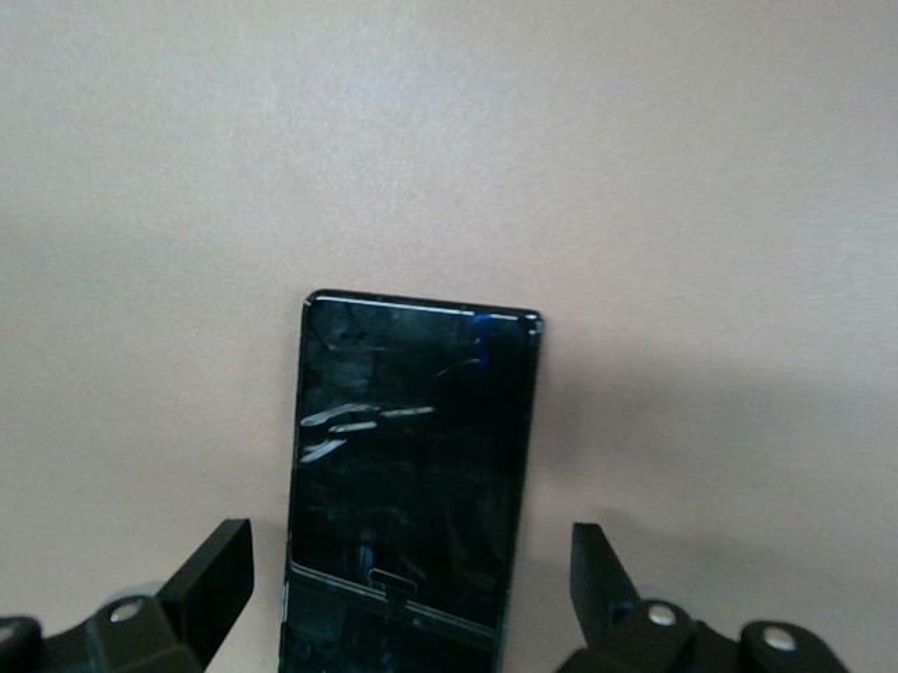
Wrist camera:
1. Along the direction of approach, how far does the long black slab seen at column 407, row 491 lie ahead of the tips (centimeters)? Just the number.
0.6
